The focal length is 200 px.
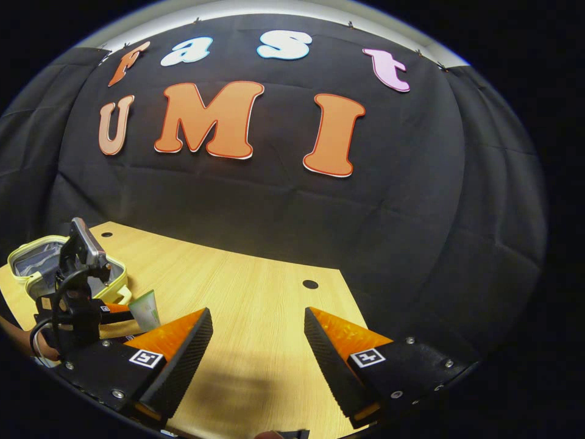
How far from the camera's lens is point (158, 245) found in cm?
60.8

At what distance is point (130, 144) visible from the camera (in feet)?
1.71

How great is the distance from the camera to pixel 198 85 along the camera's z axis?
0.47 m

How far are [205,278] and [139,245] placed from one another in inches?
12.91

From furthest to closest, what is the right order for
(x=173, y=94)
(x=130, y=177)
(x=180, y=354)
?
1. (x=130, y=177)
2. (x=173, y=94)
3. (x=180, y=354)

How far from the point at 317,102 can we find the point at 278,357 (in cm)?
77.0

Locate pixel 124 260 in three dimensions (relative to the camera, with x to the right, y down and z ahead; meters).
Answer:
(-0.538, 0.151, 0.447)

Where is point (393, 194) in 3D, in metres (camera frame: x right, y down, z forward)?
(0.358, -0.098, 0.615)

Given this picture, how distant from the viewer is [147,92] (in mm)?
448

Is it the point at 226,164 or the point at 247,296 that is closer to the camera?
the point at 247,296

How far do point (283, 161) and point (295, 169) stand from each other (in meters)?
0.05

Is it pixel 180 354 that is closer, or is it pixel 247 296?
pixel 180 354

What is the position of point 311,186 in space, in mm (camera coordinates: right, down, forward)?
(63, -116, 612)

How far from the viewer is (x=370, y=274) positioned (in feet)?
2.37

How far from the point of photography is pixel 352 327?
0.369 feet

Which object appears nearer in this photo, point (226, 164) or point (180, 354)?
point (180, 354)

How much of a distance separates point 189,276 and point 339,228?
1.699 ft

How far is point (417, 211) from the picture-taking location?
2.069 feet

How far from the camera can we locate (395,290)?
29.60 inches

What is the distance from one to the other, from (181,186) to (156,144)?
21.8cm

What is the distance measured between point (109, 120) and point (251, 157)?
2.390 feet

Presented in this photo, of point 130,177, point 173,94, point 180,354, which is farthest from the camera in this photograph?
point 130,177

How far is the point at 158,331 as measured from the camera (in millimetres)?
85
